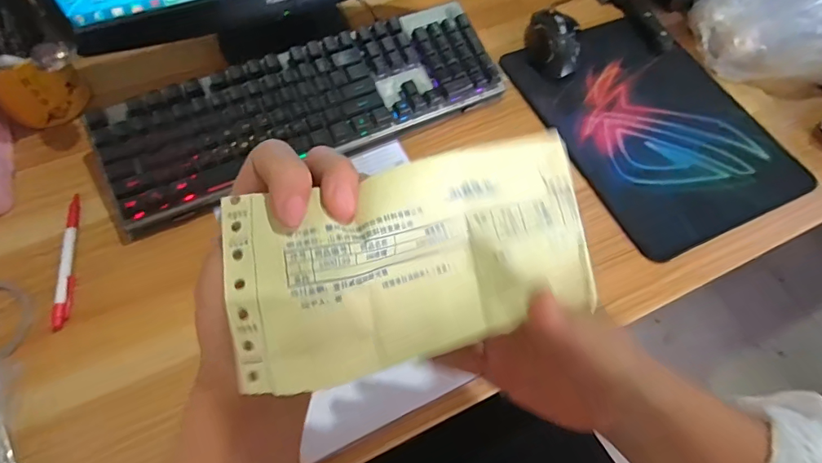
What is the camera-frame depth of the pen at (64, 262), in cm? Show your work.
Edges: (77, 194), (58, 330)
Real span parallel to the image plane ≈ 13.1 cm
Span in the image = sqrt((77 - 58)^2 + (330 - 194)^2) = 137 px
Focal length ≈ 450 px
Depth = focal length * real span / span in the image = 450 * 13.1 / 137 = 43.0 cm
